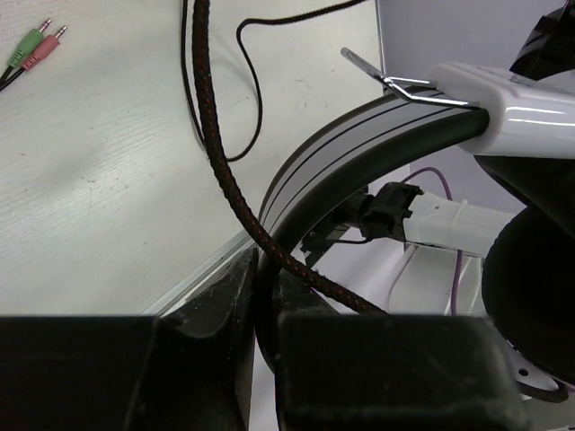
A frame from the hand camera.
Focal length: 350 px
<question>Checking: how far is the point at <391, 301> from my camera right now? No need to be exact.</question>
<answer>94 centimeters</answer>
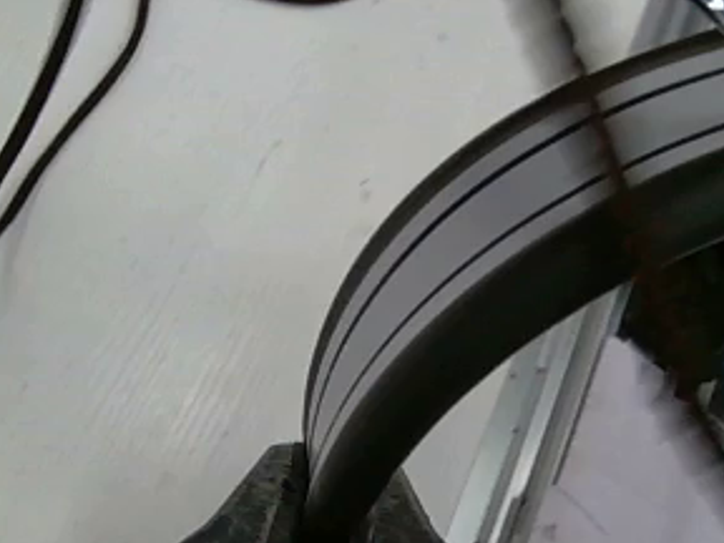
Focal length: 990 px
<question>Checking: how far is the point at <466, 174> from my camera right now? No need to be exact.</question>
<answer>12 centimeters</answer>
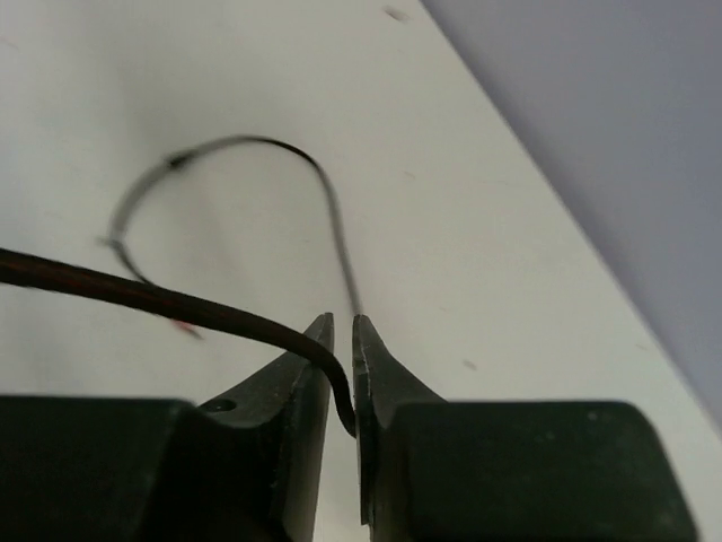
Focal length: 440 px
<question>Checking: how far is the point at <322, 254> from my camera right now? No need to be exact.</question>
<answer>41 centimeters</answer>
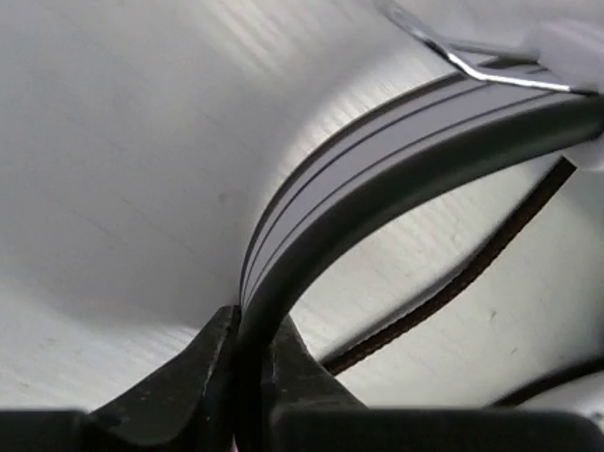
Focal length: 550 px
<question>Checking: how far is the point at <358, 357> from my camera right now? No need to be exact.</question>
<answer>16 centimeters</answer>
